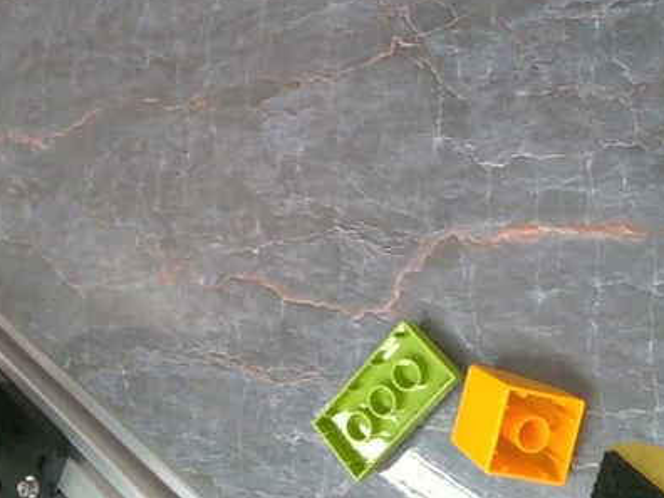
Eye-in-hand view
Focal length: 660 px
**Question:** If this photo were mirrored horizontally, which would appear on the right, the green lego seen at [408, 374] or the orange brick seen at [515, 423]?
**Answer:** the green lego

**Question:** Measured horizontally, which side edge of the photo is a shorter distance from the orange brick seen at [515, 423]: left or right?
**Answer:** right

